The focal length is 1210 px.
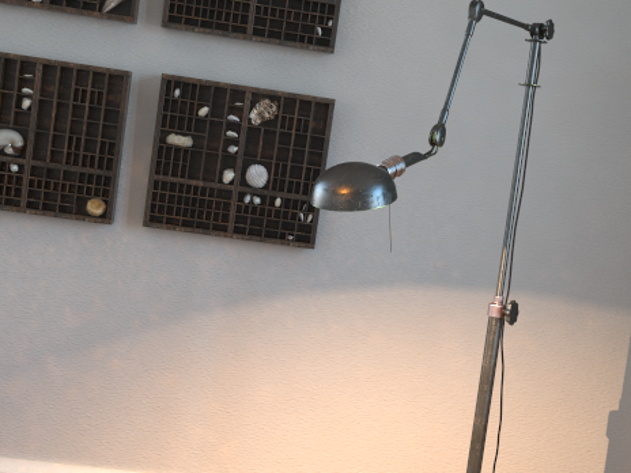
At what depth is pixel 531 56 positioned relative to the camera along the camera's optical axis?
258 cm

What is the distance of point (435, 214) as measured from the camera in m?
3.38

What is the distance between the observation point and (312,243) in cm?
331

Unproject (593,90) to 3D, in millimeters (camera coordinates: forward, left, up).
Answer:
(3390, -791, 416)

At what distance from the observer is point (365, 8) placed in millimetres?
3344

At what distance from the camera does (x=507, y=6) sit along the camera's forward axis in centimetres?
336

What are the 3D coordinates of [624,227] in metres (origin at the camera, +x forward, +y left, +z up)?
(3.42, -0.89, 0.03)

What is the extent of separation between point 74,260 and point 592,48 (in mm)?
1561

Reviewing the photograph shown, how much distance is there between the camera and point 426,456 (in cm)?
342

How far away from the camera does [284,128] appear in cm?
333

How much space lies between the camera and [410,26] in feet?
11.0

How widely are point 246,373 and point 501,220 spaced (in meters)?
0.83

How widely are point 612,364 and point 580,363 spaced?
0.10 meters

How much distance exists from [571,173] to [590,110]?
0.19m

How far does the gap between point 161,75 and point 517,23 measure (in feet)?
3.86

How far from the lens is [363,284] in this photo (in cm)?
338

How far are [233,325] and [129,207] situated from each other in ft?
1.41

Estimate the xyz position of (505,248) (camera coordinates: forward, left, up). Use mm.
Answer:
(2602, -413, -25)
